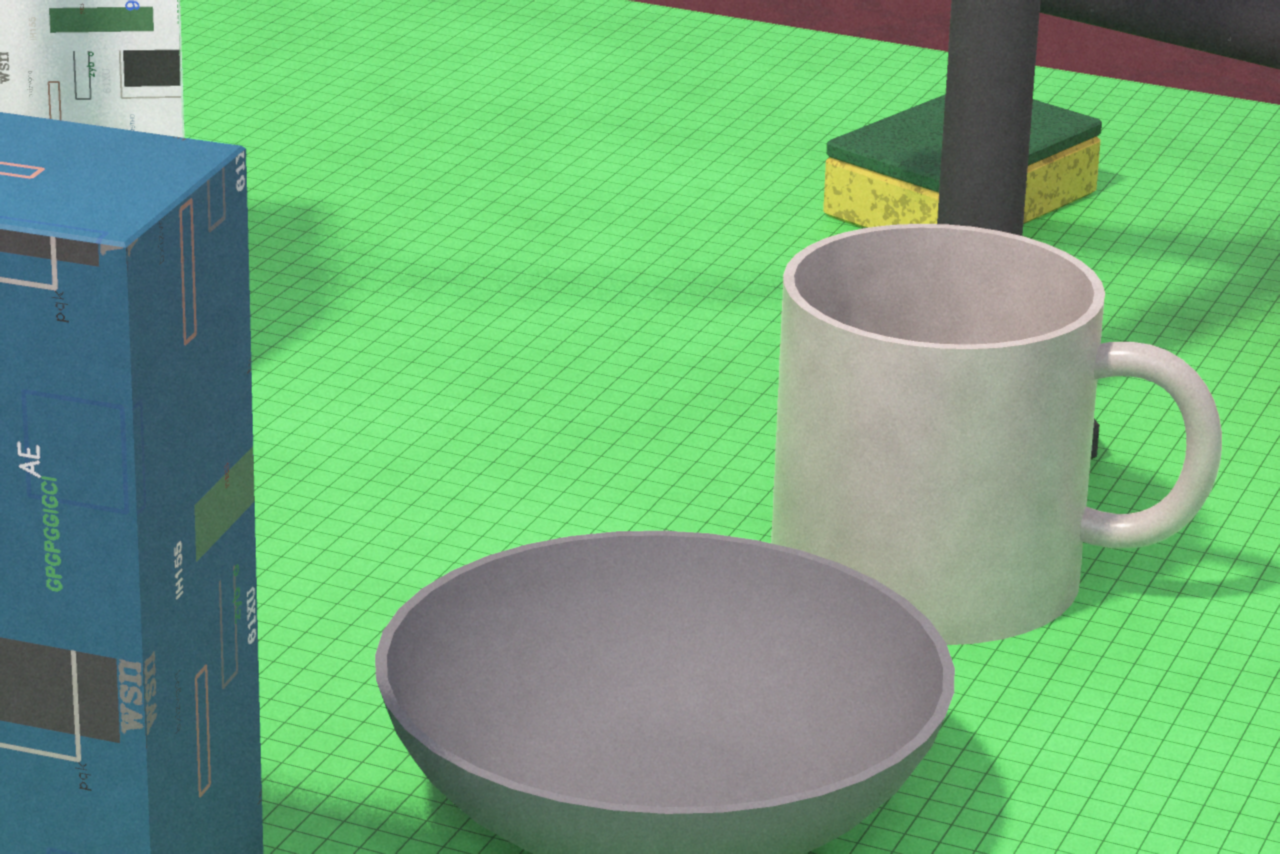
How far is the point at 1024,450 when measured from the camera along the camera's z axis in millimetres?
971

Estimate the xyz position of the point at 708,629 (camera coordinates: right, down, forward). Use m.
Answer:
(0.019, 0.055, 0.953)

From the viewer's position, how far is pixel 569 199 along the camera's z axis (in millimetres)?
1293

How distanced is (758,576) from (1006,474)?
0.253 ft

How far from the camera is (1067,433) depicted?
981 millimetres

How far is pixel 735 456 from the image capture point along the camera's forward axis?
1.099 m

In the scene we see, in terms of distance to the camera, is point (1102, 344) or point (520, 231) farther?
point (520, 231)

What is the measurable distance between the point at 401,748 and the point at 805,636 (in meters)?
0.112

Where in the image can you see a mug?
(961, 425)

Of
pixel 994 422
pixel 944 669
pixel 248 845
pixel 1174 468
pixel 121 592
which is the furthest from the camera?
pixel 1174 468

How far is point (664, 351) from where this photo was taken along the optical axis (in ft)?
3.841

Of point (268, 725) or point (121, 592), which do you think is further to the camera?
point (268, 725)

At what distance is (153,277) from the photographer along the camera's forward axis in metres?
0.728

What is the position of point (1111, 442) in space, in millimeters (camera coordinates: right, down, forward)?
(149, 5, 1115)

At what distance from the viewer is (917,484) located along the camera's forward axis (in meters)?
0.971

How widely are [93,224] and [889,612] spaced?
285 mm

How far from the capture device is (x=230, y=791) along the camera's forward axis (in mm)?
815
